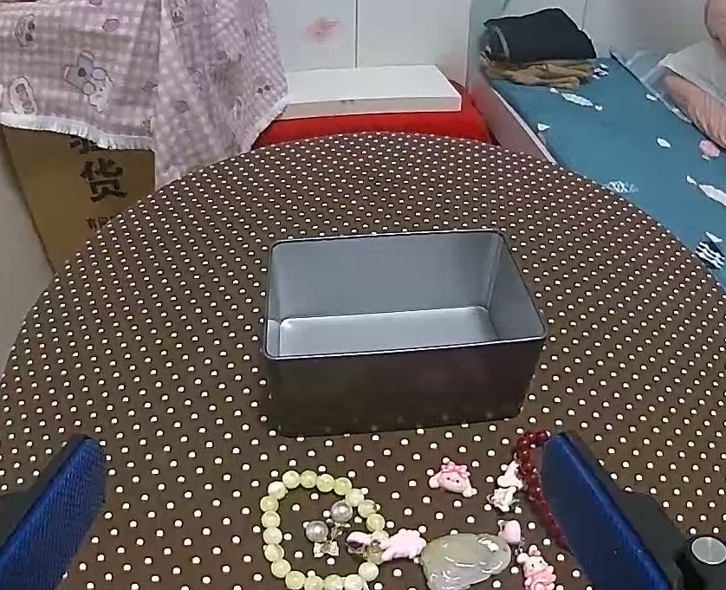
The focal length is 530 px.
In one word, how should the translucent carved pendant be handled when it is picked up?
Gently
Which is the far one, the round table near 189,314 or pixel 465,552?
the round table near 189,314
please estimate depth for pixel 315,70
166.4 cm
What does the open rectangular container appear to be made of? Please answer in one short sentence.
It appears to be made of metal.
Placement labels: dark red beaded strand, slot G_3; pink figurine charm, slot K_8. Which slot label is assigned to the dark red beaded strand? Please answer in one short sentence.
The dark red beaded strand is assigned to slot G_3.
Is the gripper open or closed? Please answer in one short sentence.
The gripper is open.
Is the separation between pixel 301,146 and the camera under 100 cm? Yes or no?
yes
